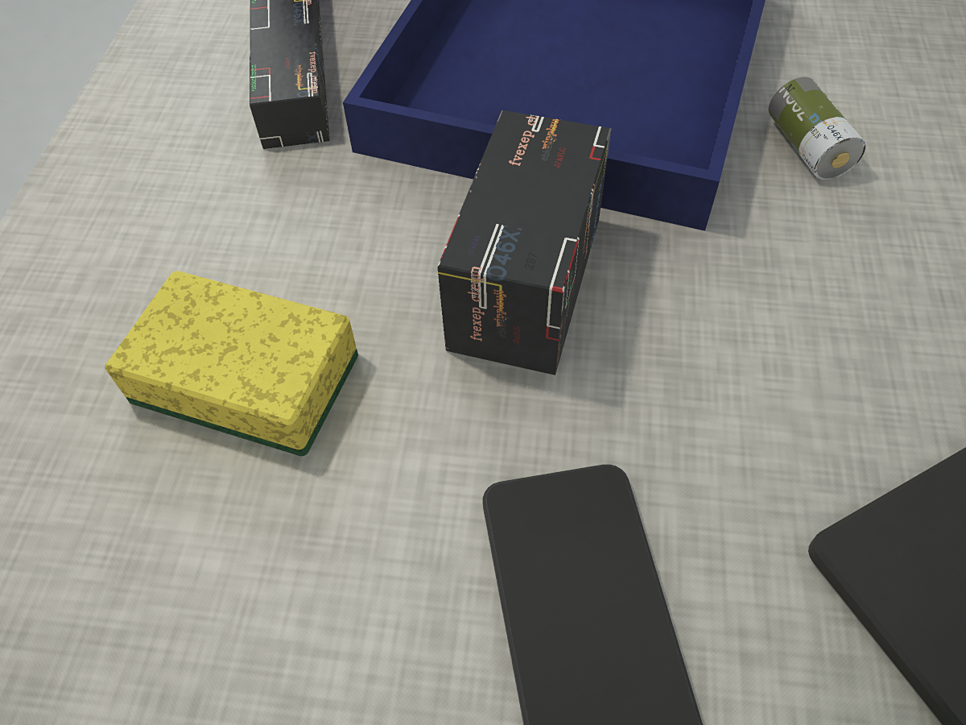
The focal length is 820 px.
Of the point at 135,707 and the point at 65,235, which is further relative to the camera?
the point at 65,235

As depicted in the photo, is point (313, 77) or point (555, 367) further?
point (313, 77)

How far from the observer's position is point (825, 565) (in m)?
0.37

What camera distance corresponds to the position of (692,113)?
1.806ft

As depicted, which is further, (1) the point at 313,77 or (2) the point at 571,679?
(1) the point at 313,77

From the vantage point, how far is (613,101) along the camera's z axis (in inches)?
22.02

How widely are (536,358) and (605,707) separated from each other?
172 millimetres

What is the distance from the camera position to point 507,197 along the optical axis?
1.356 ft

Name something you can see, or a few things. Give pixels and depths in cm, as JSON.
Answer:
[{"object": "sponge", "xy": [236, 362], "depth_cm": 40.5}]

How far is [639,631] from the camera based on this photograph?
13.86 inches

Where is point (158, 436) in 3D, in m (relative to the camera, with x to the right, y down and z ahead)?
(-0.167, 0.038, 0.421)

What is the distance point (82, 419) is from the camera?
1.404ft

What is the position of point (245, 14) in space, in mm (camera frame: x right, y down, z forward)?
(-183, -268, 631)

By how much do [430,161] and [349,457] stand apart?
211 mm

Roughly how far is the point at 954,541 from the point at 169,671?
0.35 meters

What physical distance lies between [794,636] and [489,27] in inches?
18.33

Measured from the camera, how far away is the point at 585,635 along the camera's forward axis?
13.85 inches

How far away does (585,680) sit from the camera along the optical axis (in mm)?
341
